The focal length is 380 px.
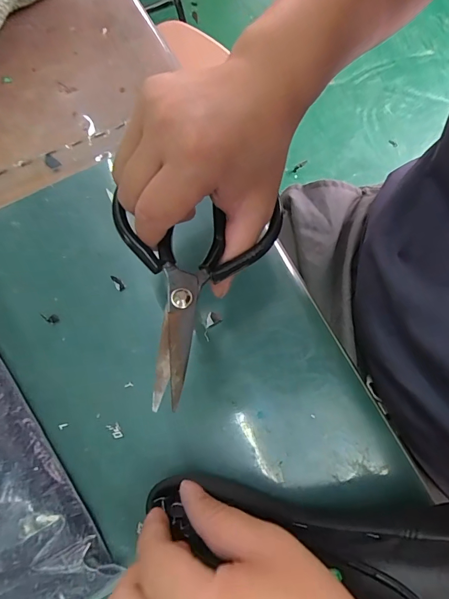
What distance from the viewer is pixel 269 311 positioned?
12.81 inches

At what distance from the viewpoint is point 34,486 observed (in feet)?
0.886

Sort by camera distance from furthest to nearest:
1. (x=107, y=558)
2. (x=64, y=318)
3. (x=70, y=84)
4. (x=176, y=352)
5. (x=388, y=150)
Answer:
(x=388, y=150)
(x=70, y=84)
(x=64, y=318)
(x=107, y=558)
(x=176, y=352)

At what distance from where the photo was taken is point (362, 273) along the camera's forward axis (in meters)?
0.364

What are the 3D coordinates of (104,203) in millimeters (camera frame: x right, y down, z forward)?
(-112, -90, 355)

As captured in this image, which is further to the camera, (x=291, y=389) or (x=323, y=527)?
(x=291, y=389)

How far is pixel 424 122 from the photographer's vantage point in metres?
1.298

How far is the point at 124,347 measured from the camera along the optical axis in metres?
0.320

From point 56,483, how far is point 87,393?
67mm

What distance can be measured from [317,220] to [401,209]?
0.094 m

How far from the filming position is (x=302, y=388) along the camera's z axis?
313 mm

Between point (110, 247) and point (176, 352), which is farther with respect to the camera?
point (110, 247)

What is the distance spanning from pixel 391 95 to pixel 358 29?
1.236 metres

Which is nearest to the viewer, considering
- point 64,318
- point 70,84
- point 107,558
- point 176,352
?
point 176,352

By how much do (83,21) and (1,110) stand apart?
0.139 m

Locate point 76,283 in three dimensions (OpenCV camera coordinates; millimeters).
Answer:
(-131, -14, 337)

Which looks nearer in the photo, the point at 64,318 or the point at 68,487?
the point at 68,487

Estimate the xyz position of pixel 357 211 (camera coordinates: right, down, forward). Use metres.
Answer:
(0.141, -0.094, 0.404)

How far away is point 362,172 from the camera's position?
1274 mm

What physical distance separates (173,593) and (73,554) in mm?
129

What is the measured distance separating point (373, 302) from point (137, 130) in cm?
24.2

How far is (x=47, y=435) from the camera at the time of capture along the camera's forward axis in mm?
302

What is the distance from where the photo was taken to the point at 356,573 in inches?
9.72
